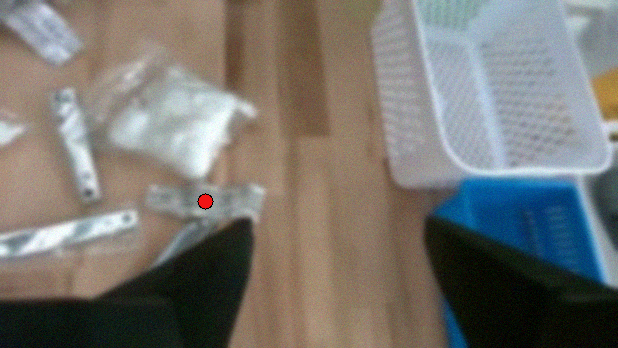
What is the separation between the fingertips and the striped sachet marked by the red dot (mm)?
137
